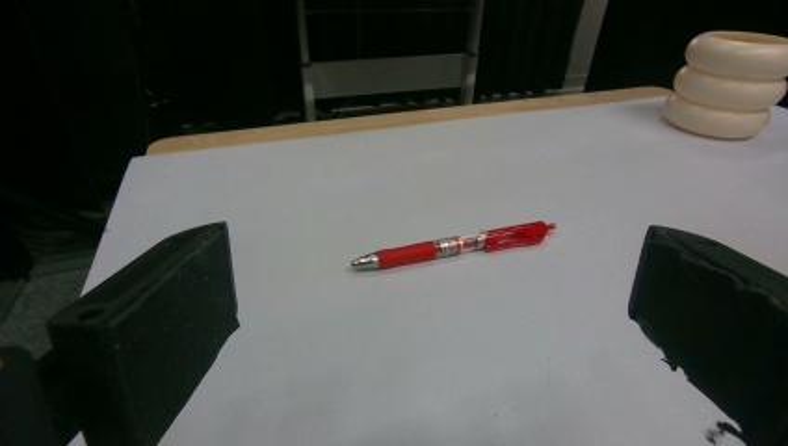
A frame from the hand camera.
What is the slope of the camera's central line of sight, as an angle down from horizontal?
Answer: 35°
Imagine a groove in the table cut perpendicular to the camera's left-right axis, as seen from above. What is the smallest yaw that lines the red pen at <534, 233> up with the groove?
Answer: 74°
